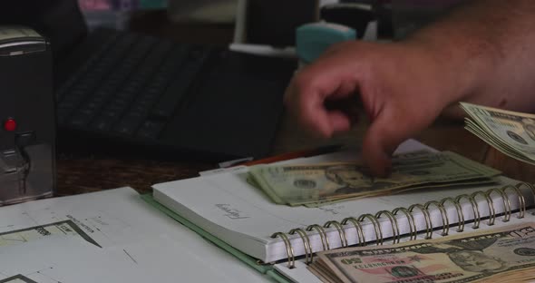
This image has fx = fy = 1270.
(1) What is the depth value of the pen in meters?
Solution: ~0.986 m
